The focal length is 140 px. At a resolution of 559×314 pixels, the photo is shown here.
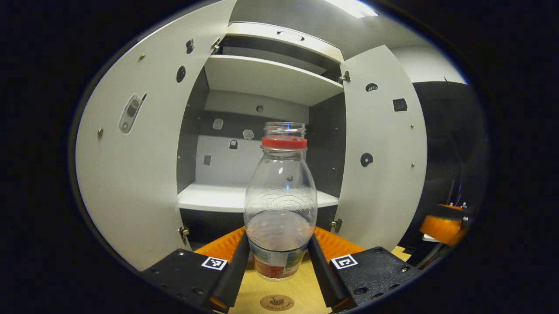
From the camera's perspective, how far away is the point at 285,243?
0.297 feet

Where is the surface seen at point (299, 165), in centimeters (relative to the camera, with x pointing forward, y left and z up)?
(9.9, -1.5, -0.6)

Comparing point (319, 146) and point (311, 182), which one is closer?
point (311, 182)

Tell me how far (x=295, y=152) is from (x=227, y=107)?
1.765 feet

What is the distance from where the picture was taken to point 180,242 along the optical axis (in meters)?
0.207

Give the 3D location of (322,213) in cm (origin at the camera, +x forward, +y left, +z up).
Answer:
(44.8, -16.1, -22.3)

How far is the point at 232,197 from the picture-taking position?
367 millimetres

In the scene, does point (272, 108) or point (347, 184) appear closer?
point (347, 184)

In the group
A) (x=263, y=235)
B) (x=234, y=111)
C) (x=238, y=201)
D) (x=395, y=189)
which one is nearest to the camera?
(x=263, y=235)

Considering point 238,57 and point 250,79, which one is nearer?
point 238,57

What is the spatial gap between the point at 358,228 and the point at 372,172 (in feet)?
0.620

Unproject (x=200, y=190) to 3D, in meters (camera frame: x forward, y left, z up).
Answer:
(0.379, 0.244, -0.112)

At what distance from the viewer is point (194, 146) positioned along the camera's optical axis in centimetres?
44.0

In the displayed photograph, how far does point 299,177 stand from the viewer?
9.7cm

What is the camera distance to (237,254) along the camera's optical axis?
0.272 feet

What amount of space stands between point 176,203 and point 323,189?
483 millimetres

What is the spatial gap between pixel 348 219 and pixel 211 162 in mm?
550

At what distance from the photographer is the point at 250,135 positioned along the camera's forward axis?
1.855ft

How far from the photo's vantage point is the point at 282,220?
0.296 ft

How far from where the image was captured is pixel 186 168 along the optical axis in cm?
35.9

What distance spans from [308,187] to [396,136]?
1.017ft

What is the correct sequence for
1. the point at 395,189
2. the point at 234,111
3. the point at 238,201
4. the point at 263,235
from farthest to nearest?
the point at 234,111 > the point at 238,201 > the point at 395,189 > the point at 263,235

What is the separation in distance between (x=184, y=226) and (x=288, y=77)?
600 millimetres
